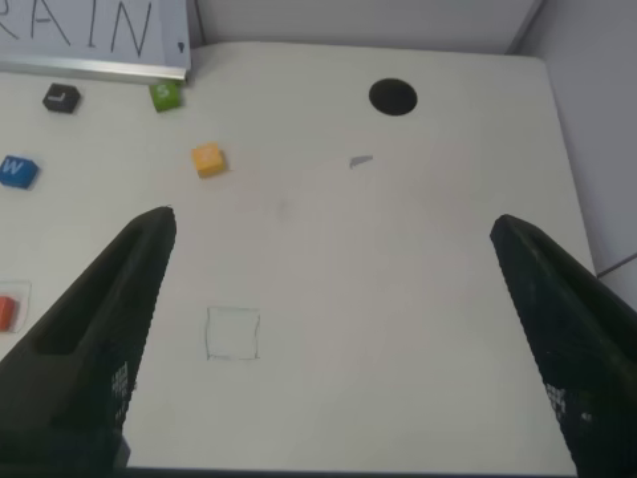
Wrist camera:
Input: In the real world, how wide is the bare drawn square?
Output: Best guess: 5.0 cm.
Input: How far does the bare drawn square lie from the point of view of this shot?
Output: Looks like 40.4 cm.
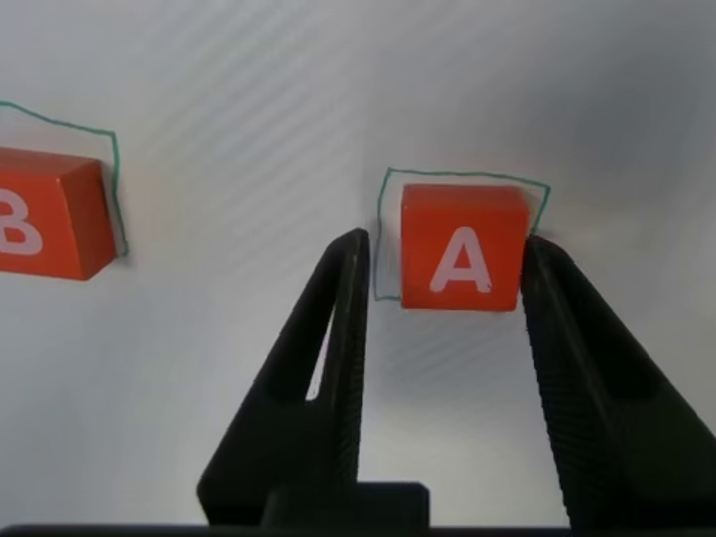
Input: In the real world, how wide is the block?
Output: Best guess: 2.8 cm.
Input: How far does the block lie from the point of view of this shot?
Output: Looks like 11.3 cm.
